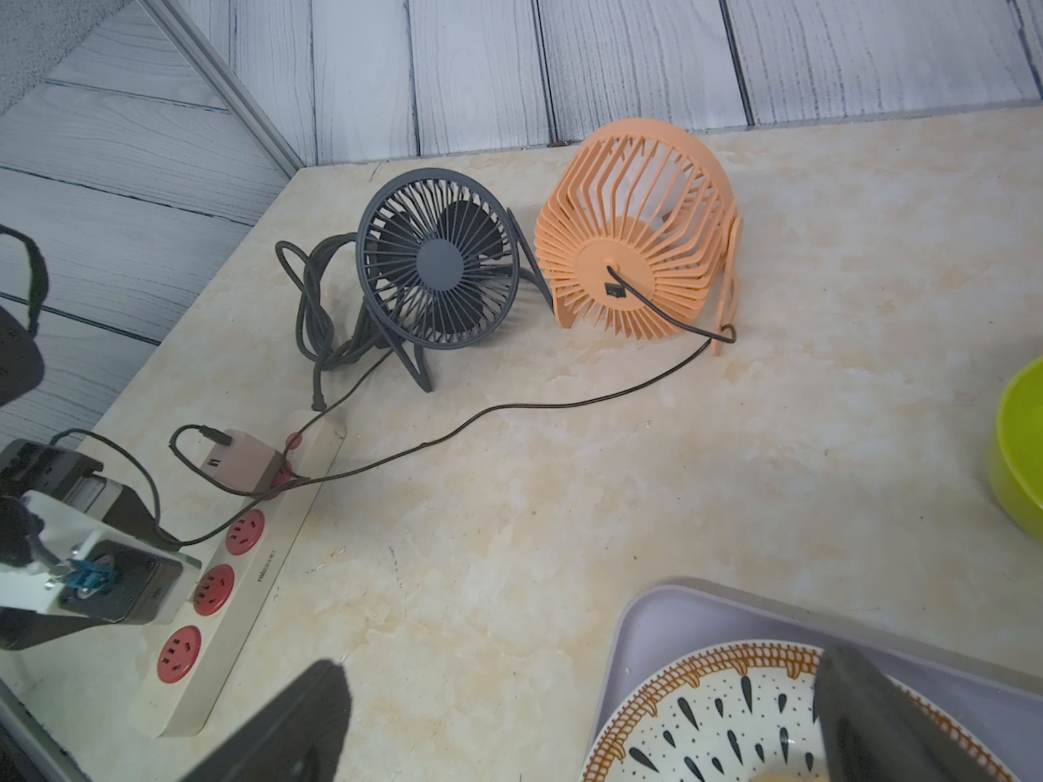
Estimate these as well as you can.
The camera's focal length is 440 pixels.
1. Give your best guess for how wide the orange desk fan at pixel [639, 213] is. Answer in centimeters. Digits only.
14.5
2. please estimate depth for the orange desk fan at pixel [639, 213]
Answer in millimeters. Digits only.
292
